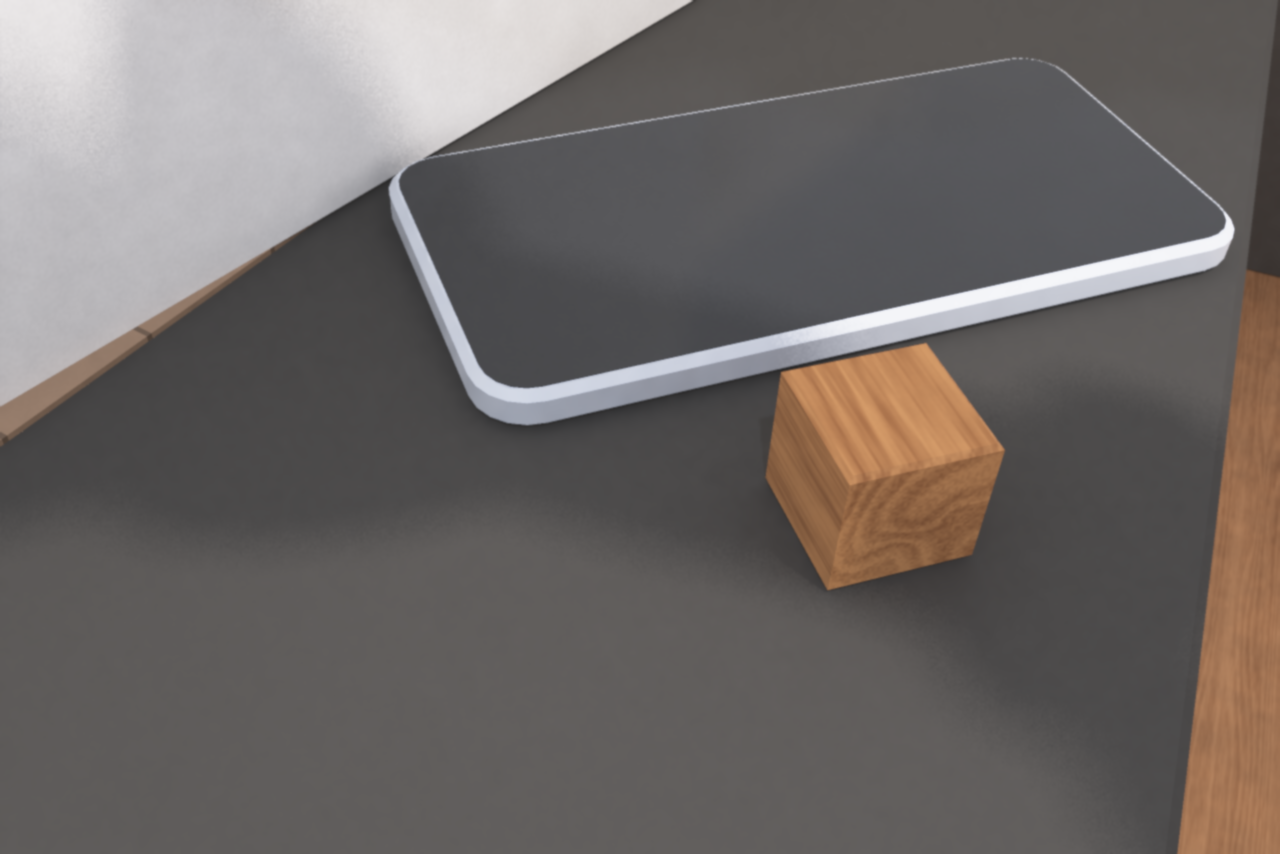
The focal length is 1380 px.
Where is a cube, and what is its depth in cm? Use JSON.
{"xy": [880, 464], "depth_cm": 19.7}
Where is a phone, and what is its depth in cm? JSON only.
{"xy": [785, 233], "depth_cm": 26.5}
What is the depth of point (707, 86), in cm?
32.0
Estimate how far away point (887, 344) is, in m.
0.26
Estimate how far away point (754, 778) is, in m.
0.19
